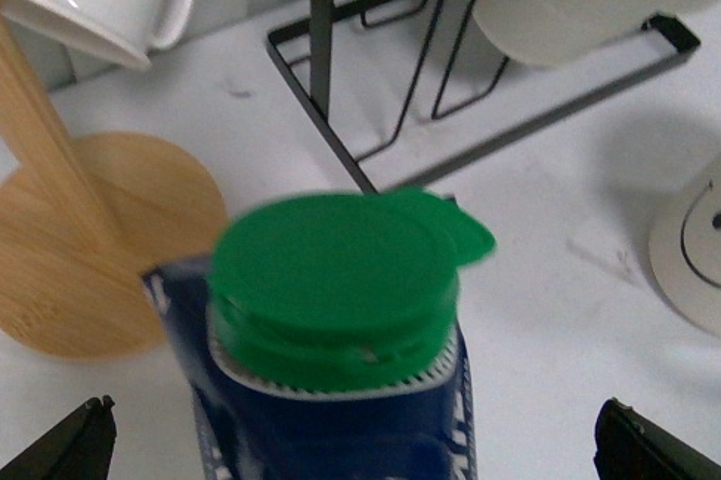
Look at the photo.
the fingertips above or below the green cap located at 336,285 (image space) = below
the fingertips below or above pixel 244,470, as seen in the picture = above
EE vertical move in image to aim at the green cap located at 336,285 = up
